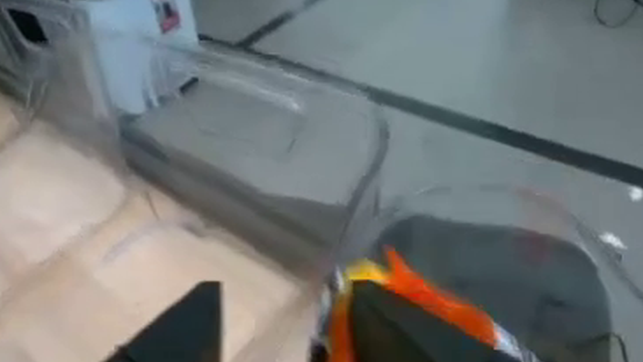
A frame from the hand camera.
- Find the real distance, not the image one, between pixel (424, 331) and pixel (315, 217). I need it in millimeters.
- Roughly 173 mm.
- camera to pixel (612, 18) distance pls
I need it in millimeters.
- Roughly 2088 mm.
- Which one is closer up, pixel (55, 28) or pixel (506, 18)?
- Pixel (55, 28).
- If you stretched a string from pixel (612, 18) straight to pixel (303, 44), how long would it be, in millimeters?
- Roughly 1053 mm.
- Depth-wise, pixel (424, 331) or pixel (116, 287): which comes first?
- Pixel (424, 331).
